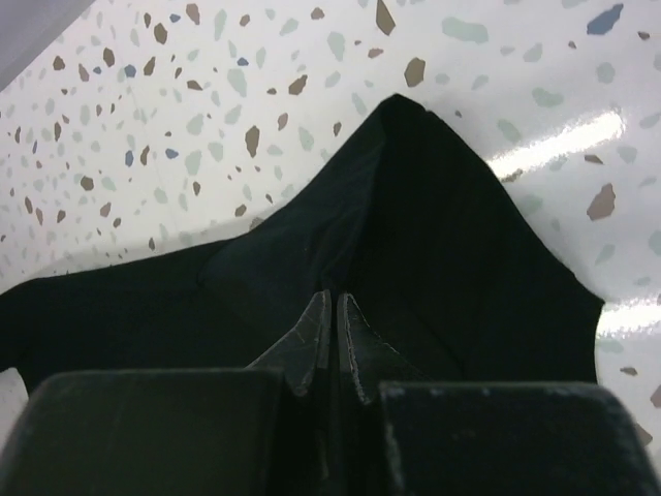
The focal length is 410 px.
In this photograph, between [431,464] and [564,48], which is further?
[564,48]

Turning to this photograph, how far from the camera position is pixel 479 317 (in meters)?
0.27

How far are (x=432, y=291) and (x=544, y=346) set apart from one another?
0.08 m

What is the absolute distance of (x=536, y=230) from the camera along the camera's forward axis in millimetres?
258

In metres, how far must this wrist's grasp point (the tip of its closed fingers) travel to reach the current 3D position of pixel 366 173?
0.15

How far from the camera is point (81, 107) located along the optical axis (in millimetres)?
417

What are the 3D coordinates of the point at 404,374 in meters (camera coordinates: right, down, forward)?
(0.006, 0.010, 0.034)

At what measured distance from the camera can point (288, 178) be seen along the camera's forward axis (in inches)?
12.85

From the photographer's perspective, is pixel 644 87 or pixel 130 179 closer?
pixel 644 87

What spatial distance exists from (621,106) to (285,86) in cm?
22.6

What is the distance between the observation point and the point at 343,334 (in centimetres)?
10.3

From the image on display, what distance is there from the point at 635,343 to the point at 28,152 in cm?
60.5

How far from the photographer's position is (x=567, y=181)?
0.810ft

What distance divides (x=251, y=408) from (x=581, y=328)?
0.889 ft

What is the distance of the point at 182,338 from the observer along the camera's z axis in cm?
39.8

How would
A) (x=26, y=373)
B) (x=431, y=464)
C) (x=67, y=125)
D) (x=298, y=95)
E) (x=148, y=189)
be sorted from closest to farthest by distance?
(x=431, y=464) < (x=298, y=95) < (x=148, y=189) < (x=67, y=125) < (x=26, y=373)

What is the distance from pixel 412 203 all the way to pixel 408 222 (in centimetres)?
1.4

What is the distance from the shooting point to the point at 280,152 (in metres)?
0.33

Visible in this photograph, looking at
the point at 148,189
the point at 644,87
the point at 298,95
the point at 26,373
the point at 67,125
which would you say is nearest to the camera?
the point at 644,87

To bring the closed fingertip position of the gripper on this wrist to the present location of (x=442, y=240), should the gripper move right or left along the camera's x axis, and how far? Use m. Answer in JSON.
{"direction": "right", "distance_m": 0.072}

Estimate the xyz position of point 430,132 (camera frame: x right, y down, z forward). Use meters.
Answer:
(0.061, -0.082, 0.273)

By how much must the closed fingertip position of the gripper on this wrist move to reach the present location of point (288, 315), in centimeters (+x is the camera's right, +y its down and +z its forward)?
(-3.9, 3.2, 18.0)

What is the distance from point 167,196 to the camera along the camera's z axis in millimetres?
383

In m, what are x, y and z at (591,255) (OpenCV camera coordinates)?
(0.155, 0.001, 0.247)

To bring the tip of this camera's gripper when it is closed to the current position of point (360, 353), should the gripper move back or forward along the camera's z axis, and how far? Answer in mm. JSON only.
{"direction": "back", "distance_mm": 61}

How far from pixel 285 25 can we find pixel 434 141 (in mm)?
150

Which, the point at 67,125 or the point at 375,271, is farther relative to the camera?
the point at 67,125
